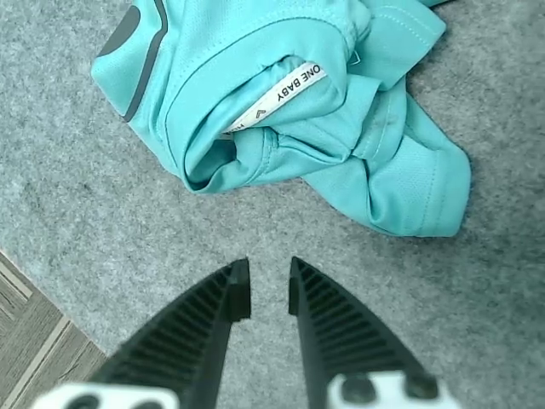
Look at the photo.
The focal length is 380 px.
I'd like the distance from the camera to the wooden floor strip located at (26, 341). [mm] Tell me briefly.
Measured from the camera, the wooden floor strip located at (26, 341) is 1048 mm away.
I'd like the distance from the camera to the teal shirt located at (281, 110). [mm] Tell me briefly.
Measured from the camera, the teal shirt located at (281, 110) is 180 mm away.
I'd like the distance from the camera to the spot at pixel (182, 88). [mm] Tell me briefly.
Measured from the camera, the spot at pixel (182, 88) is 186 mm away.
I'd like the distance from the camera to the spot at pixel (262, 114). [mm] Tell me briefly.
Measured from the camera, the spot at pixel (262, 114) is 177 mm away.
